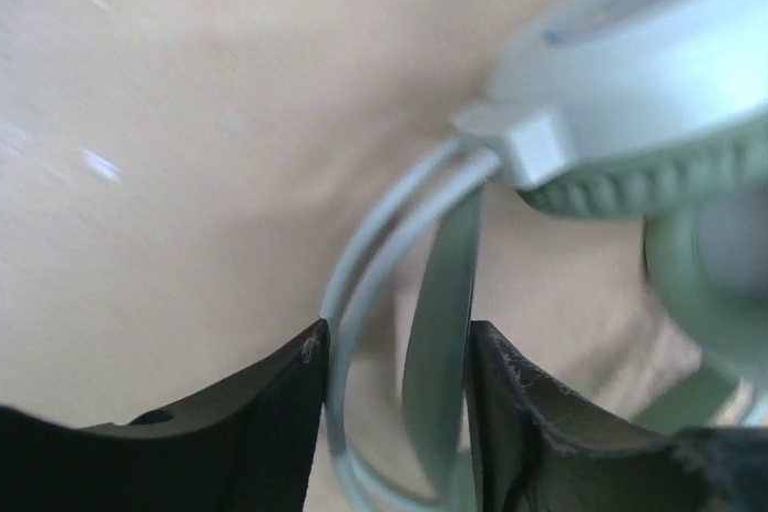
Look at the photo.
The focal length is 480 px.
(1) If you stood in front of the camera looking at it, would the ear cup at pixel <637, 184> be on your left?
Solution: yes
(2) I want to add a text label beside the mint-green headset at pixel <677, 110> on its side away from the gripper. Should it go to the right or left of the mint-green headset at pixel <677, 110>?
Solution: right
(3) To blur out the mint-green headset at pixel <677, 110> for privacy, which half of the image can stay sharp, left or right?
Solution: left
